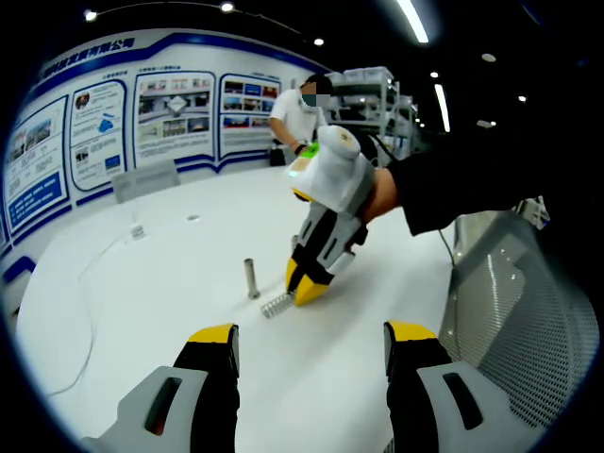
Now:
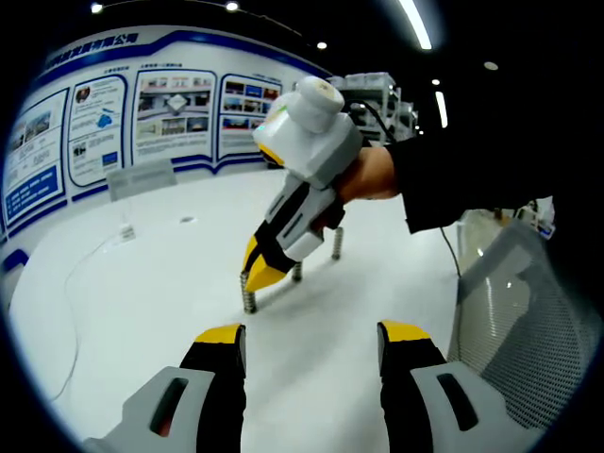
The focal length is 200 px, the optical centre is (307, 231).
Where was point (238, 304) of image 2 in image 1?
[244, 290]
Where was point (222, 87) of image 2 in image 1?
[221, 87]
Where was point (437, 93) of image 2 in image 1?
[436, 86]
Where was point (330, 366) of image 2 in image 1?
[326, 344]
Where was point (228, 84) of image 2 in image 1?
[227, 84]
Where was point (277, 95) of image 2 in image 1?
[276, 94]
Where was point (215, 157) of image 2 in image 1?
[217, 156]
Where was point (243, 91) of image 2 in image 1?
[243, 89]
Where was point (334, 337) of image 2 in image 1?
[330, 318]
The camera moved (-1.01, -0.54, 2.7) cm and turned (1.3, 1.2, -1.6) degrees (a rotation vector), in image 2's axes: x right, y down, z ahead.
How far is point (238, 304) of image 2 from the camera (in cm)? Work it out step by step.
Match in image 1: (244, 290)
Lens distortion: too large to triangulate
Estimated depth ≈ 23.3 cm
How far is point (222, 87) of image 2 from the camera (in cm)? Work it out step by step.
Match in image 1: (221, 87)
Lens distortion: too large to triangulate
Estimated depth ≈ 168.6 cm
